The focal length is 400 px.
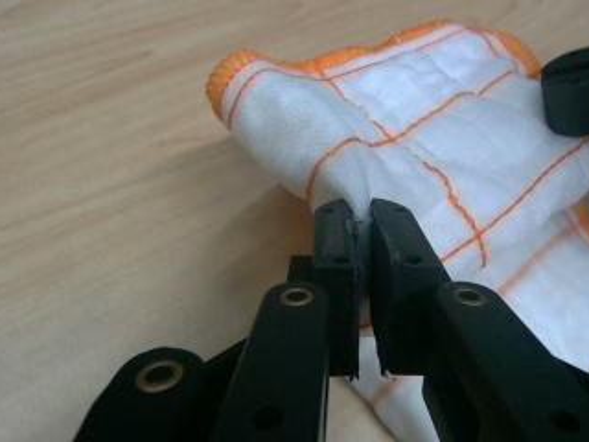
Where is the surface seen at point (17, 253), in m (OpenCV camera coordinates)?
(-0.099, 0.012, 0.148)

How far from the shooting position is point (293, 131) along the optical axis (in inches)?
4.22

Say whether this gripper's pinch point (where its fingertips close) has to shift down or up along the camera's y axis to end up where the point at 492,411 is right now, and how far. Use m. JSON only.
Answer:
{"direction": "down", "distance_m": 0.018}

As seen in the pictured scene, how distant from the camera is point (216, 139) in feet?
0.603

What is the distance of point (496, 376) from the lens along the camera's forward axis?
5.1 centimetres

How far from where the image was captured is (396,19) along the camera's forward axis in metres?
0.250

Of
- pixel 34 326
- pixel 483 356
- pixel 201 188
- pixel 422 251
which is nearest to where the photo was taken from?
pixel 483 356

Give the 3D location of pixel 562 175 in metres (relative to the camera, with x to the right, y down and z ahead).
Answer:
(0.093, -0.016, 0.132)

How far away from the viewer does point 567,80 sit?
131 mm

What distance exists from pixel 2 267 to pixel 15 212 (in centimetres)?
2.3

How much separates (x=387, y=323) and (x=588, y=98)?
11.6 cm

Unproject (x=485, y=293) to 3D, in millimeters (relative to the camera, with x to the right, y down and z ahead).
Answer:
(34, 13, 68)

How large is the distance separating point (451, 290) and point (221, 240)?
0.345 feet

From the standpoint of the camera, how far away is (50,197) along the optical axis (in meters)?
0.160

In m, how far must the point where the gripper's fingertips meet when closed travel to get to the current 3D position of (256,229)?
0.061

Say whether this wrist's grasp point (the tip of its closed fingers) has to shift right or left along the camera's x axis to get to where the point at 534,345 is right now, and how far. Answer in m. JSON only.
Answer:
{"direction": "right", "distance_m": 0.017}

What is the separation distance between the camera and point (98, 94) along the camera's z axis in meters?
0.190

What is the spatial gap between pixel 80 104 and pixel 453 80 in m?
0.163

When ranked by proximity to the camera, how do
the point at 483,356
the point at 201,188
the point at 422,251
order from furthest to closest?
1. the point at 201,188
2. the point at 422,251
3. the point at 483,356

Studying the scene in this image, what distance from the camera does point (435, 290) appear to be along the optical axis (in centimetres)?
7.2

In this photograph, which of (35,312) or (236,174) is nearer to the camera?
(35,312)

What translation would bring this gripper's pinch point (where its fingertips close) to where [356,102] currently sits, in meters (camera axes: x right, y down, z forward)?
(0.004, -0.048, 0.027)

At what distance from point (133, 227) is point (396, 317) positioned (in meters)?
0.117

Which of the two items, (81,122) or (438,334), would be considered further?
(81,122)

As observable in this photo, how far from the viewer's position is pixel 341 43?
231 millimetres

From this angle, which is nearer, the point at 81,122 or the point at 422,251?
the point at 422,251

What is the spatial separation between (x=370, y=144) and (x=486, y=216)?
41 mm
